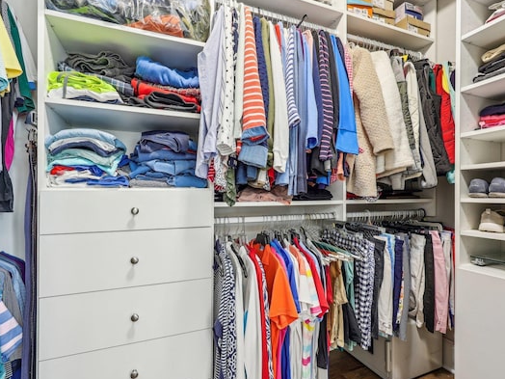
**Question:** Is the metal hanging rod at pixel (276, 15) nearer to the point the photo was taken from than the closet shelf at pixel (121, 40)? Return a boolean.
**Answer:** false

**Question:** What distance separates the drawer at pixel (120, 313) from pixel (473, 121)? Reply in plain English.
**Answer:** Around 5.7 feet, point to point.

**Question:** What's the camera depth reading for pixel (473, 121)? Reply in plain English.
**Answer:** Roughly 4.8 feet from the viewpoint.

